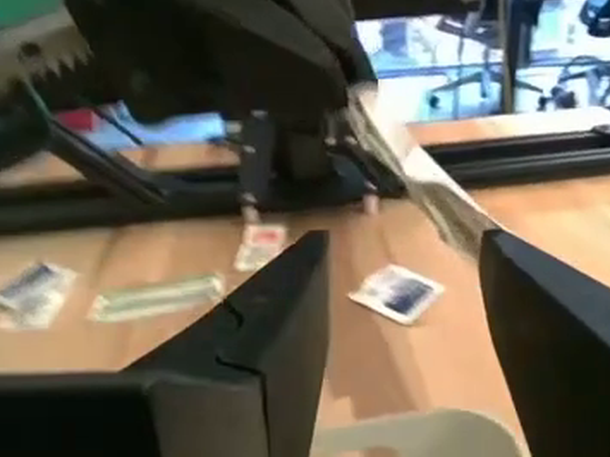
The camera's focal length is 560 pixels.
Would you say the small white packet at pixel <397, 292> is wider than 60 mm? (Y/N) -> N
